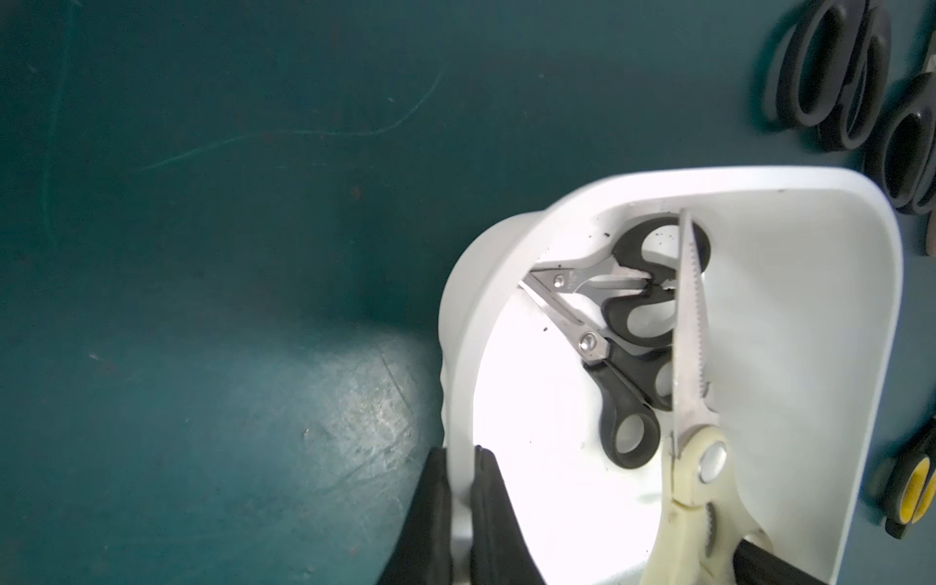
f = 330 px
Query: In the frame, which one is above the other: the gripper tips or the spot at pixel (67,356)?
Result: In the frame, the spot at pixel (67,356) is above the gripper tips.
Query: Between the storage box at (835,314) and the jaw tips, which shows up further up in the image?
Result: In the image, the storage box at (835,314) appears further up.
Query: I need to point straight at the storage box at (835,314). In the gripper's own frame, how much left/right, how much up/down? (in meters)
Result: In the gripper's frame, pointing the fingers straight at the storage box at (835,314) calls for a shift of 0.137 meters to the right and 0.024 meters up.
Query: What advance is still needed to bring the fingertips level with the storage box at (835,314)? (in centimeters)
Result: Depth-wise, along the approach, the storage box at (835,314) lies in front of the fingers by 4.0 centimeters.
